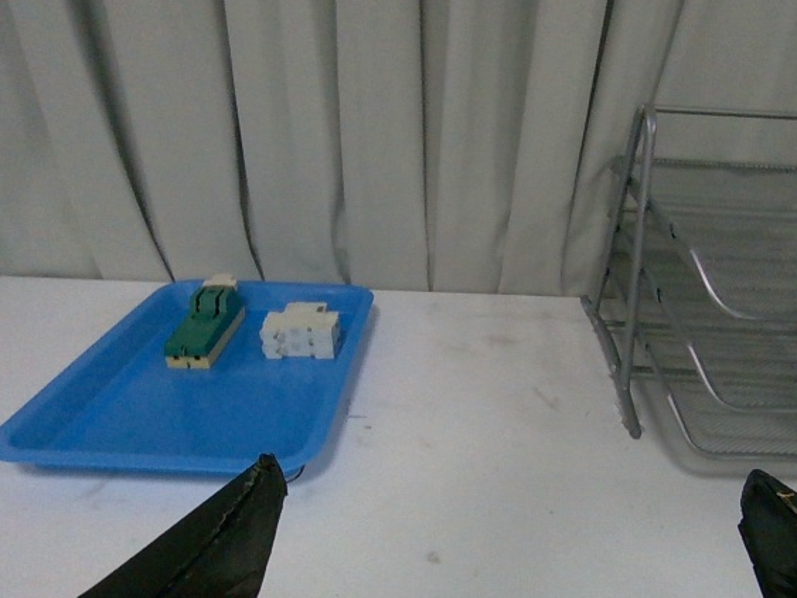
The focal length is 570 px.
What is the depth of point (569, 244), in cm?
71.0
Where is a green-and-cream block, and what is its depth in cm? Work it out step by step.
Position in the image: (205, 323)
Edge pixels: (187, 316), (230, 339)
Span in the image = √((230 − 187)² + (339 − 316)²) = 49 px
True span ≈ 5.1 cm
Depth = focal length × true span ÷ span in the image = 570 × 5.1 ÷ 49 = 59.3 cm
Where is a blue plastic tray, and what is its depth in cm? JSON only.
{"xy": [99, 424], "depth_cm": 50.8}
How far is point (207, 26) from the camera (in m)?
0.575
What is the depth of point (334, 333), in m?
0.609
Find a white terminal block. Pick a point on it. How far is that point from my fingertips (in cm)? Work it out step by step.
Where the fingertips would meet: at (502, 464), depth ≈ 10.2 cm
White terminal block: at (300, 333), depth ≈ 59.4 cm
Ahead = object depth − fingertip depth = 59.4 − 10.2 = 49.2 cm
Right of the fingertips ≈ -16.8 cm
Down from the fingertips ≈ -3.4 cm
Distance = √(ahead² + right² + down²) = √(49.2² + (-16.8)² + (-3.4)²) = 52.1 cm
